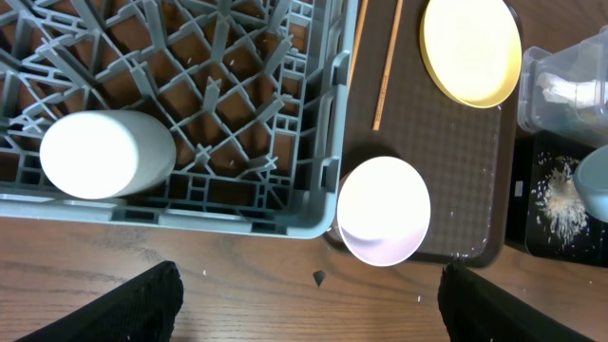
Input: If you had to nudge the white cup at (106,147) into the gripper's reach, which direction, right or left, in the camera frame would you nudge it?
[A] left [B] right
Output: B
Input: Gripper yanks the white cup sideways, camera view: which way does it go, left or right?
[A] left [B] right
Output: B
